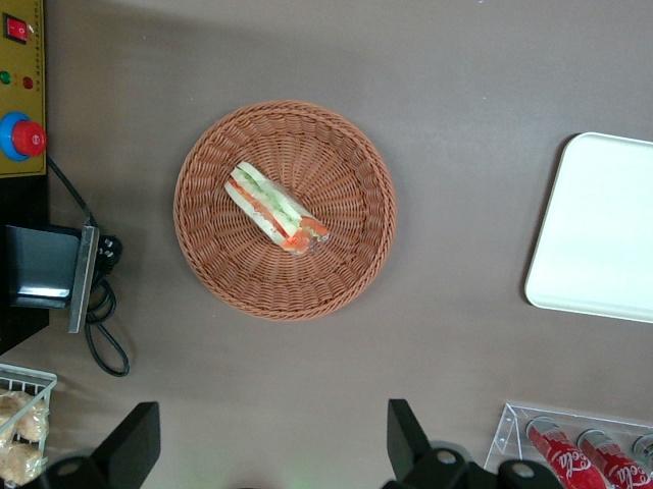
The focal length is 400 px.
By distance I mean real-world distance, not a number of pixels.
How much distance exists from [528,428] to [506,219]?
1.198ft

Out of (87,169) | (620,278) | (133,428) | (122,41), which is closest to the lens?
(133,428)

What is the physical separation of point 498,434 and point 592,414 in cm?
16.0

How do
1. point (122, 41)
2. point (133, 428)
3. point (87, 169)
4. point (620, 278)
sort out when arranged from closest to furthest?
point (133, 428) < point (122, 41) < point (87, 169) < point (620, 278)

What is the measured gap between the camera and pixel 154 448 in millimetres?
140

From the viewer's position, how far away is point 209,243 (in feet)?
1.834

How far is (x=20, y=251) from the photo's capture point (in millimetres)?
503

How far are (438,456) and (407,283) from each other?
507 millimetres

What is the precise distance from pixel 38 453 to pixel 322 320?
48.4 cm

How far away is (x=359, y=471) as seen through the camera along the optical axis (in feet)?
2.232

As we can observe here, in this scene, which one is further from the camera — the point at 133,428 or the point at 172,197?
the point at 172,197

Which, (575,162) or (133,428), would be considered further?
(575,162)

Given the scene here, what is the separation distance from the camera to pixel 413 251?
593 mm

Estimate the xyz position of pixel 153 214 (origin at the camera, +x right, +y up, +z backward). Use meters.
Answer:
(-0.256, 0.051, -0.574)

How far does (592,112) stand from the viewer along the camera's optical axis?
21.70 inches

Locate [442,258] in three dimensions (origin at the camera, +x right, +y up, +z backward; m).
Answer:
(0.170, -0.013, -0.596)

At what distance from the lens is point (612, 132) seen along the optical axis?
55.8 cm

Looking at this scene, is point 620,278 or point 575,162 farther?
point 620,278

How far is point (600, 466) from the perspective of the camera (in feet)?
2.073

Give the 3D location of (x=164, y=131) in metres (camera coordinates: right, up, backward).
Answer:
(-0.229, 0.164, -0.548)

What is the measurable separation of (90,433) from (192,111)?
551 mm

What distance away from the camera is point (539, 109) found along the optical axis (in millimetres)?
549

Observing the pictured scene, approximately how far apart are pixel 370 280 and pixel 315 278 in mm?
85
